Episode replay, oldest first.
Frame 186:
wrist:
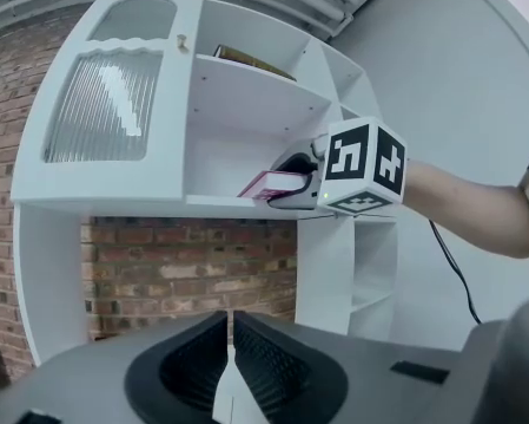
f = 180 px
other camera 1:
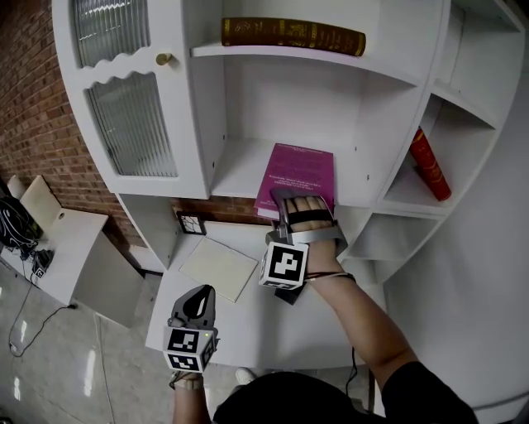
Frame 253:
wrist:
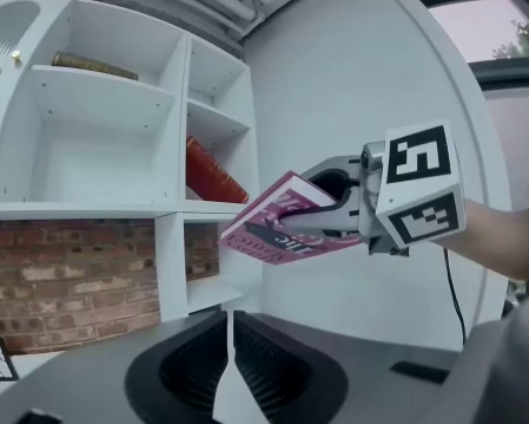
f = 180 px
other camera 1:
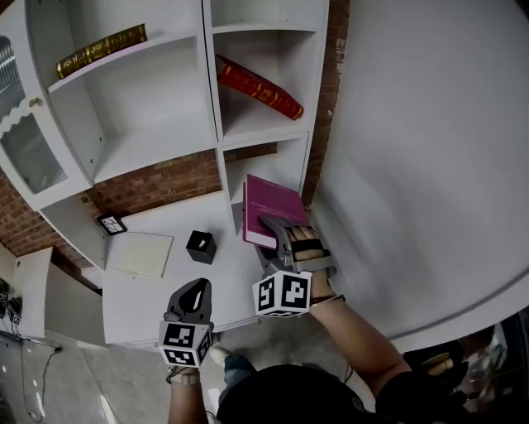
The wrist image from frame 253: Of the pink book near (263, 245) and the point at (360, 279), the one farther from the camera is the point at (360, 279).
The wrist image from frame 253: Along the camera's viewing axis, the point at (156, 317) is 21.8 inches out.
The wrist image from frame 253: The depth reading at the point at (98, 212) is 11.1 inches.
